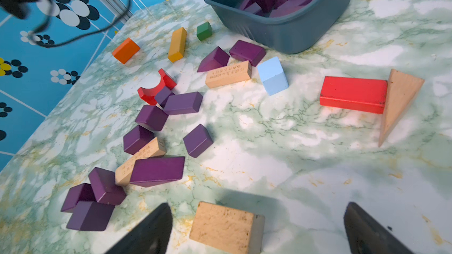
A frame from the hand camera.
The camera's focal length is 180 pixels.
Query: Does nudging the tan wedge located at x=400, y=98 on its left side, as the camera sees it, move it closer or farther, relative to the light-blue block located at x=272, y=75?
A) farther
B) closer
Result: A
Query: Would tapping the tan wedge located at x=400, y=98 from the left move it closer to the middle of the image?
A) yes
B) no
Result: B
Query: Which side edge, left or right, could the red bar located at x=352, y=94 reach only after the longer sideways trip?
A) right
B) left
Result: B
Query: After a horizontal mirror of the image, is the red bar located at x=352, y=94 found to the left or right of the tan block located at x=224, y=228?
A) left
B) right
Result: A
